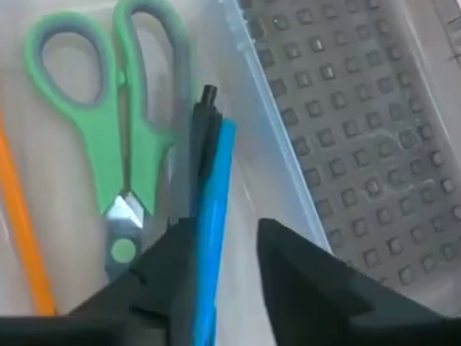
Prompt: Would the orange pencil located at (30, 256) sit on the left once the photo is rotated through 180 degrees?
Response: no

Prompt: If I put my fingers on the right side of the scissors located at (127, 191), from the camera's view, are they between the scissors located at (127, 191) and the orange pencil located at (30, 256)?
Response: no

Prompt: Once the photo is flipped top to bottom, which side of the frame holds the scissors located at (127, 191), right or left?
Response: left

